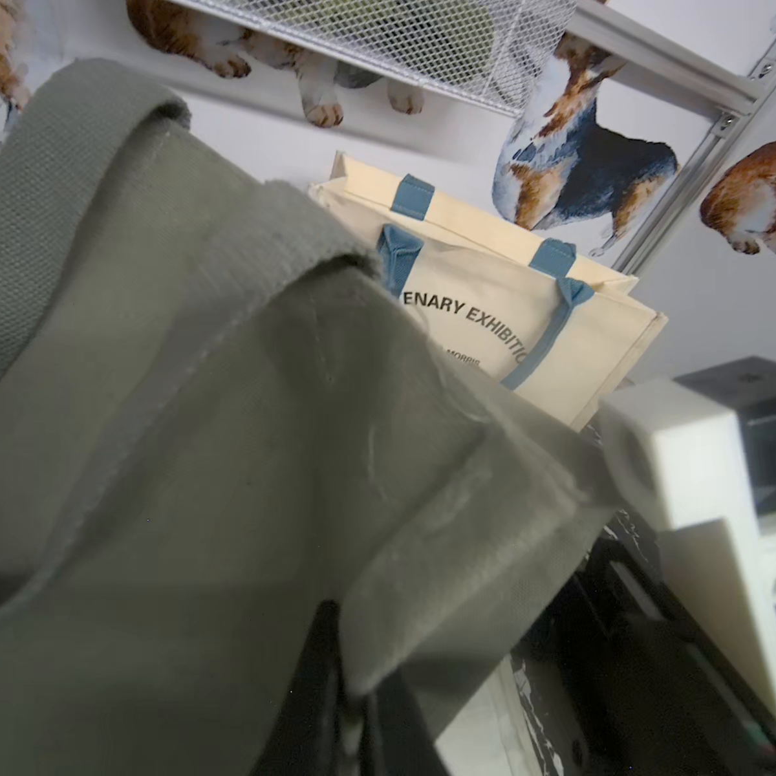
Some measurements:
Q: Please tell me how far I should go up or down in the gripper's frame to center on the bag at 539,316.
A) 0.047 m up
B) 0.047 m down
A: B)
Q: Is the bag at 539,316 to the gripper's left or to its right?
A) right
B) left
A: A)
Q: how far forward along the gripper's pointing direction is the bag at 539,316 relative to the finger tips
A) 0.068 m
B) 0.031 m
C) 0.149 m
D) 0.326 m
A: D)
